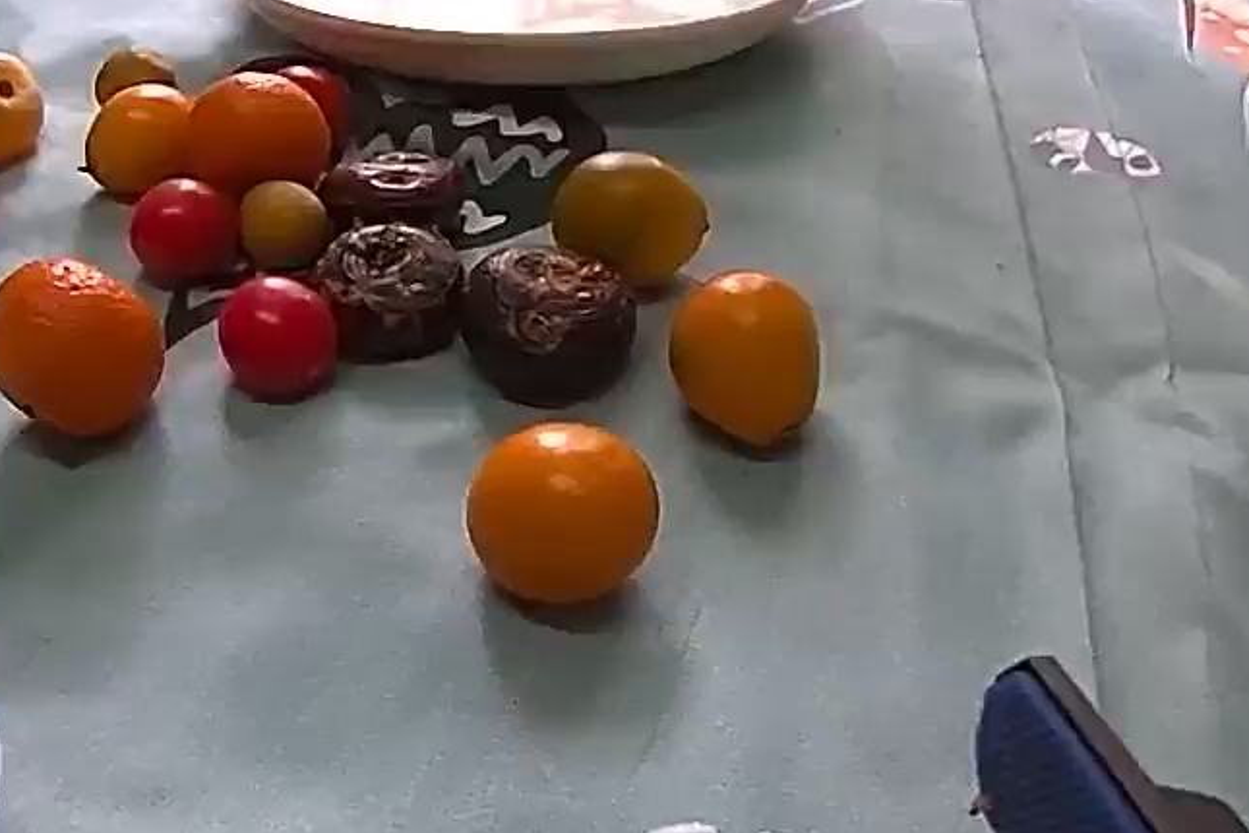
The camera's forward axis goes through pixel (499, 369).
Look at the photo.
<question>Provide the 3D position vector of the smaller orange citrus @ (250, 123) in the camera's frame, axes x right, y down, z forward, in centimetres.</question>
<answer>[-7.1, -6.3, 34.6]</answer>
